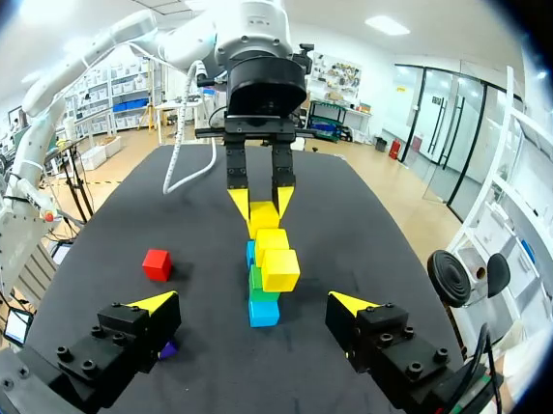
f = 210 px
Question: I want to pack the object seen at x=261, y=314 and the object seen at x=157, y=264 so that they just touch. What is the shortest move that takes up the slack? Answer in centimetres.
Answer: 11.7cm

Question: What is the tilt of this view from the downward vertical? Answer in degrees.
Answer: 55 deg

